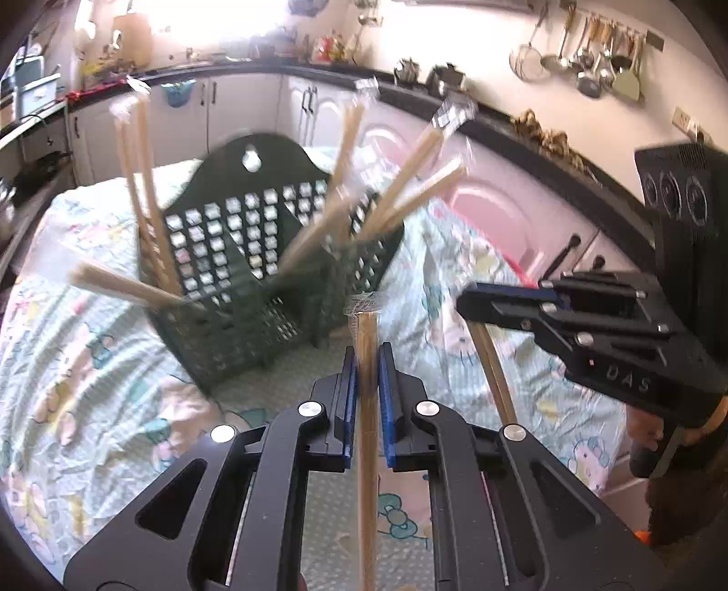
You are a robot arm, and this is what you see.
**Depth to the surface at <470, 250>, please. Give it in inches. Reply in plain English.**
Along the camera's viewing axis, the surface at <470, 250> is 15.9 in out.

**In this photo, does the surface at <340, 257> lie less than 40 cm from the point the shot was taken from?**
yes

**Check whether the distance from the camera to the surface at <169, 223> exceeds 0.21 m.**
no

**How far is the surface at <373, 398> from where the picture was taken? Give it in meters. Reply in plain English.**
Relative to the camera, the surface at <373, 398> sits at a depth of 0.113 m.

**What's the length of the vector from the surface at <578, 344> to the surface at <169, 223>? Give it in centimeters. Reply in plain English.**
The distance separating the surface at <578, 344> and the surface at <169, 223> is roughly 22.8 cm.

